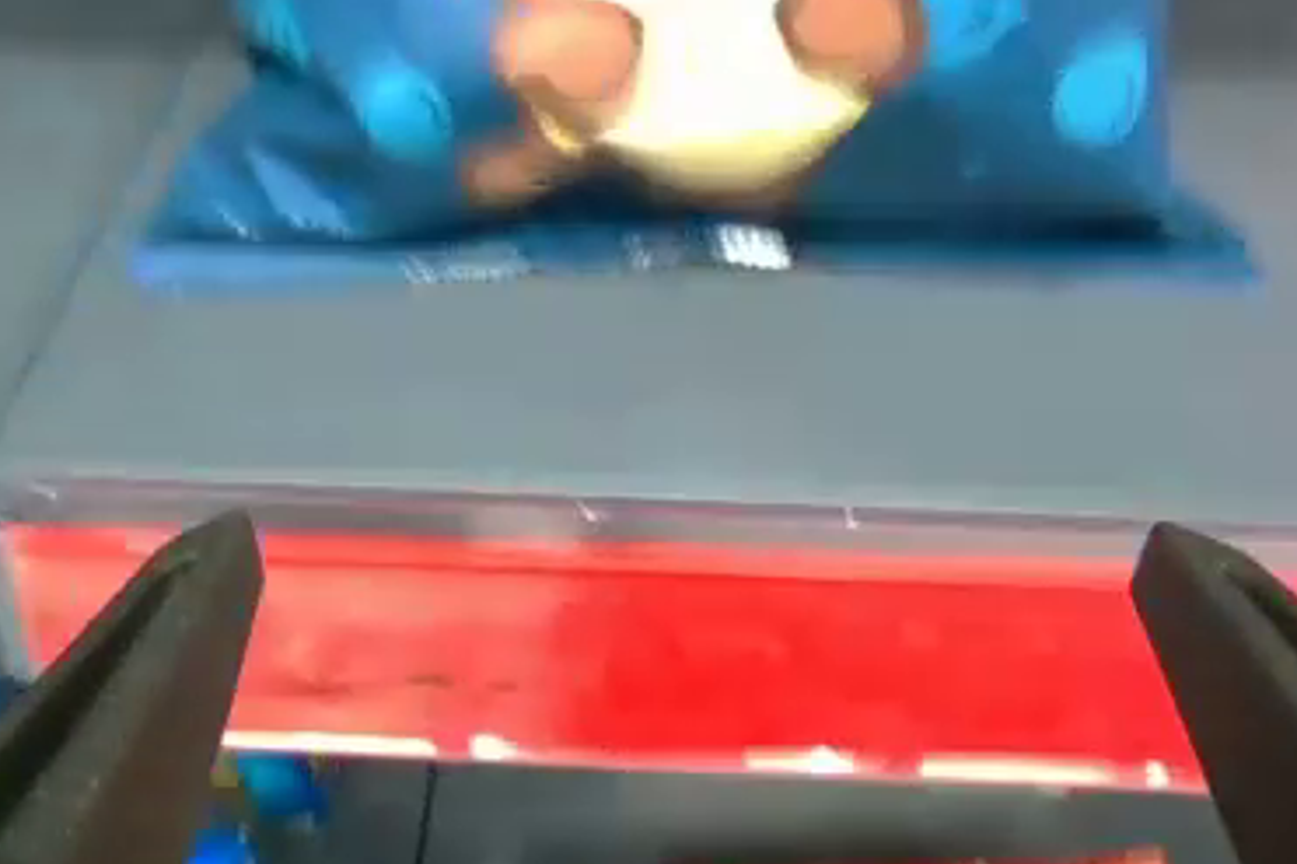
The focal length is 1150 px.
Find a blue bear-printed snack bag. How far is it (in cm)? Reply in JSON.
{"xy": [508, 117], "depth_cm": 19.0}
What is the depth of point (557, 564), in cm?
18.6
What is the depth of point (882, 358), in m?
0.21
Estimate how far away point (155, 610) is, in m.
0.10
